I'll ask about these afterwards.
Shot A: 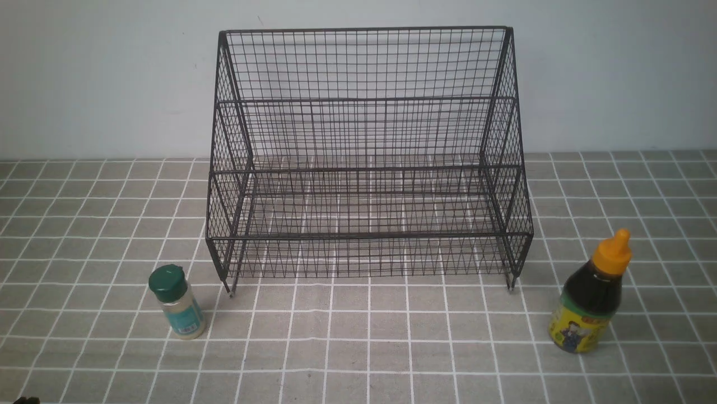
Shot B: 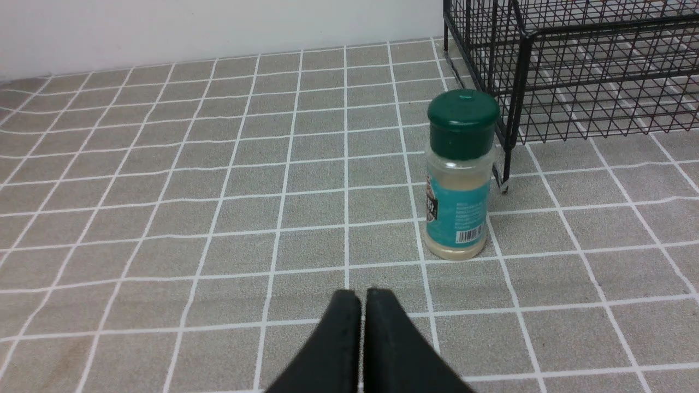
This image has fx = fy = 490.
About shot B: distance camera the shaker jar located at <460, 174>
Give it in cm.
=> Somewhere near 26.9 cm.
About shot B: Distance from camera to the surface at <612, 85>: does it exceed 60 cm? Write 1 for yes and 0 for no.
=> 0
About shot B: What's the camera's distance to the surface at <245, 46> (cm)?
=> Approximately 56.5 cm.
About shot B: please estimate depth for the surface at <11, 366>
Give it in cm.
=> Looks like 27.6 cm.
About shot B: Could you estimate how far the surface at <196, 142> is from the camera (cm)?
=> The depth is 43.9 cm.
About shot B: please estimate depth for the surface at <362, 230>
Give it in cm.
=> Somewhere near 33.8 cm.
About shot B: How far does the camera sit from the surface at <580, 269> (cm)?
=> It's about 29.9 cm away.
